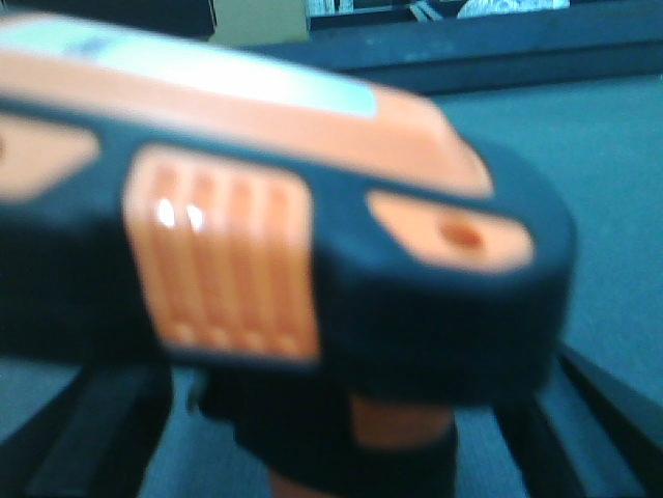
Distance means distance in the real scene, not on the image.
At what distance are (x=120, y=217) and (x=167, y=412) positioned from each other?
0.056m

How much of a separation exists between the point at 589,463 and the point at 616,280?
0.855 feet

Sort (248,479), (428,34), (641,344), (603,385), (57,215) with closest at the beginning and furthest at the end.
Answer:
(57,215)
(603,385)
(248,479)
(641,344)
(428,34)

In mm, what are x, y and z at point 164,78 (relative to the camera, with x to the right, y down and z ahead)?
(-21, -19, 65)

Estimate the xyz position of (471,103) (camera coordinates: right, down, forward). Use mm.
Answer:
(155, -146, 587)

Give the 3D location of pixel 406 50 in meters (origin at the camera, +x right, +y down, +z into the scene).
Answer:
(0.084, -0.212, 0.603)

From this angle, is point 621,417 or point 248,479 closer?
point 621,417

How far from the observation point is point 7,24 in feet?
0.238

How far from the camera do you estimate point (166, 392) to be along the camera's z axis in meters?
0.092

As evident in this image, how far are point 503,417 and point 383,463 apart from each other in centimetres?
2.2

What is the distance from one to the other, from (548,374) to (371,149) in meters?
0.035

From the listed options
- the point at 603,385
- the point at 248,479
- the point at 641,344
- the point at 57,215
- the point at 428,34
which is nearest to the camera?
the point at 57,215

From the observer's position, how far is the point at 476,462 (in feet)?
0.666

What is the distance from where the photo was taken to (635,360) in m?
0.246

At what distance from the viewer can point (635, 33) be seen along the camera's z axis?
0.593m

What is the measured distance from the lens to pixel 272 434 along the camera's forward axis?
0.083 meters

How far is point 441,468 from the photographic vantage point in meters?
0.087

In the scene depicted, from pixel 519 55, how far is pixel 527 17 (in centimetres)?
4.2

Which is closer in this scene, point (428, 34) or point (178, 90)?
point (178, 90)

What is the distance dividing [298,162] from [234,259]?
0.014m

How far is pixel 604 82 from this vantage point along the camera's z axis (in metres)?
0.611

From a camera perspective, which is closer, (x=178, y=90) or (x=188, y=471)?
(x=178, y=90)

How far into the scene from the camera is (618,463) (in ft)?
0.224
